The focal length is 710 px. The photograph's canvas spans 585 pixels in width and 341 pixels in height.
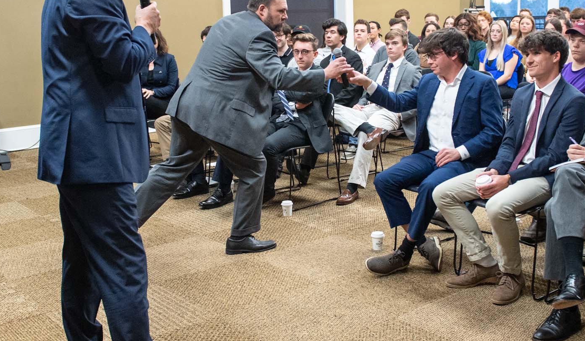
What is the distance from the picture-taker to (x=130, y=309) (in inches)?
86.2

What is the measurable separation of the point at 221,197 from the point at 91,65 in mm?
3196

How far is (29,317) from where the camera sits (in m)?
3.39

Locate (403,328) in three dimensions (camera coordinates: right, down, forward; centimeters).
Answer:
(48, 67, 300)

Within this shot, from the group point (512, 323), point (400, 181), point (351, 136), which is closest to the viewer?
point (512, 323)

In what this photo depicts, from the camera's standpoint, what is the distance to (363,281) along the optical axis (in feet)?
11.7

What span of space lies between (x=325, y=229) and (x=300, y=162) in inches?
51.5

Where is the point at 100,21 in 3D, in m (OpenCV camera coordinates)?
(-0.55, -0.43, 2.09)

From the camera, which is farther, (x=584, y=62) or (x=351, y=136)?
(x=351, y=136)

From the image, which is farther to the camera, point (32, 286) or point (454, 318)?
point (32, 286)

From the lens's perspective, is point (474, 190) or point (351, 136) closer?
point (474, 190)

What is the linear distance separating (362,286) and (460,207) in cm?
64

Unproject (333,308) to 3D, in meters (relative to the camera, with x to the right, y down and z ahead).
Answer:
(0.19, 0.63, 3.26)

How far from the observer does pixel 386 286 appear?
349 cm

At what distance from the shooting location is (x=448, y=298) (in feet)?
10.8

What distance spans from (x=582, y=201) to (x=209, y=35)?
7.41ft

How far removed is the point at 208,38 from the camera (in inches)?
156

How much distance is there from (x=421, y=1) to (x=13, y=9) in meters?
5.38

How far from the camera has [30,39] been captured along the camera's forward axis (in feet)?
25.2

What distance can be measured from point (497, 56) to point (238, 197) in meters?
3.62

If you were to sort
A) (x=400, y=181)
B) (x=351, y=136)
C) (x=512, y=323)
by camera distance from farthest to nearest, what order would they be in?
1. (x=351, y=136)
2. (x=400, y=181)
3. (x=512, y=323)

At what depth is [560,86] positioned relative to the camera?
3.14 metres

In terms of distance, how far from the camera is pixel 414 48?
6.47 meters
